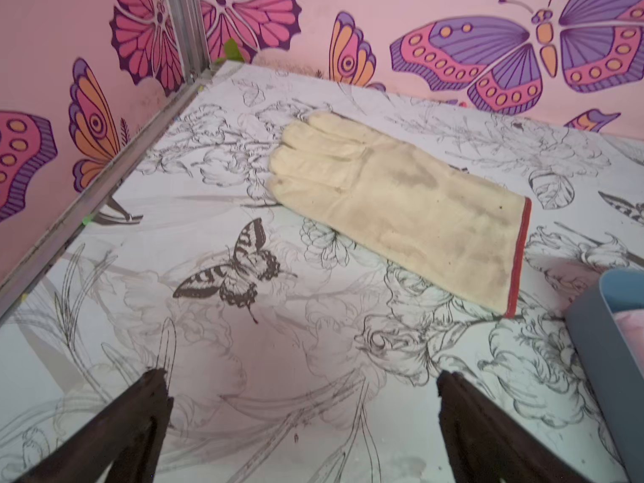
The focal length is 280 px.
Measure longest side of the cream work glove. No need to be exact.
Around 24 centimeters.
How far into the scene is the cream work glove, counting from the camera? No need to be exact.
Around 25 centimeters.
